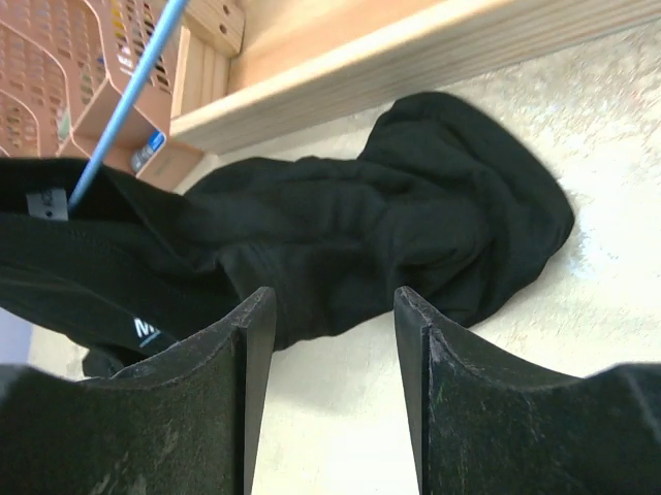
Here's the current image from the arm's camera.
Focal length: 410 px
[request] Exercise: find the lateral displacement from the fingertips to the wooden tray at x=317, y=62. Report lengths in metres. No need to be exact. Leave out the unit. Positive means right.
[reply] -0.01
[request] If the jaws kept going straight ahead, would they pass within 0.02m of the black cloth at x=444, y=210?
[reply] No.
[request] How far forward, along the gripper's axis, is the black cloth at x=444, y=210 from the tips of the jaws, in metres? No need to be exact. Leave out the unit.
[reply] 0.06
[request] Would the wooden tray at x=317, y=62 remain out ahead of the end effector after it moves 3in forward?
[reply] Yes.
